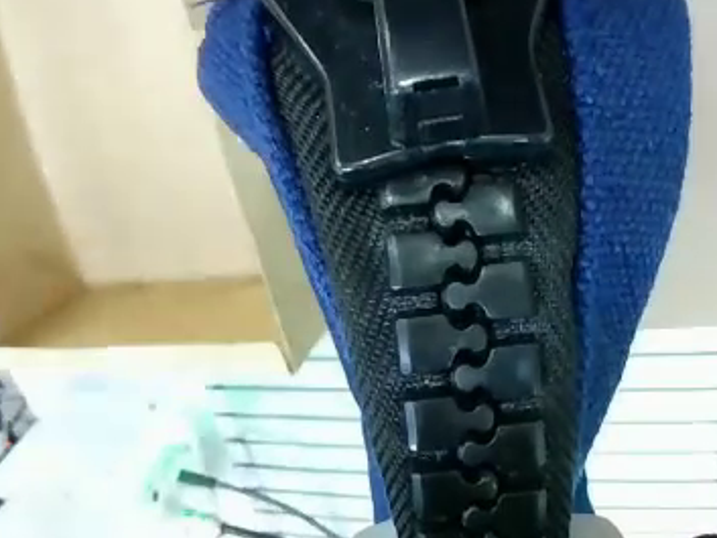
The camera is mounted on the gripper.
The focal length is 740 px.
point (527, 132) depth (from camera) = 6.3 cm.
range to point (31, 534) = 51.3 cm.
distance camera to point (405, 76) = 6.5 cm.
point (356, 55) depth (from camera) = 6.9 cm.
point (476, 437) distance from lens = 6.8 cm.
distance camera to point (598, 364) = 8.0 cm.
